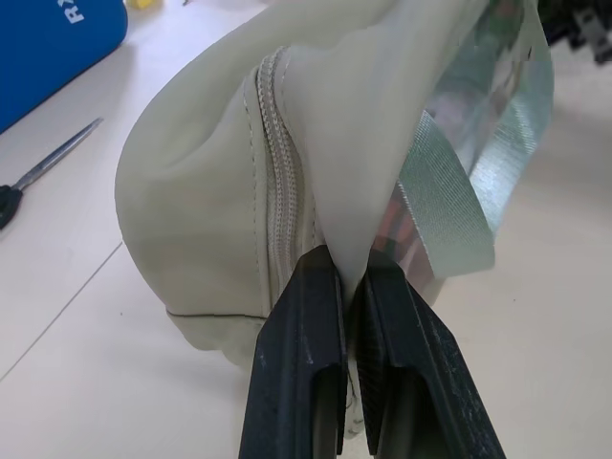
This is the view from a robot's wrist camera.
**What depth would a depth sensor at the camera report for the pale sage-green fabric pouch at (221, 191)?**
~4.1 in

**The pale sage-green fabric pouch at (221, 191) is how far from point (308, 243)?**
~1.1 in

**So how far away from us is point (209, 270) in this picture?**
~4.8 in

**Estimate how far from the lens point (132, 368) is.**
~8.2 in

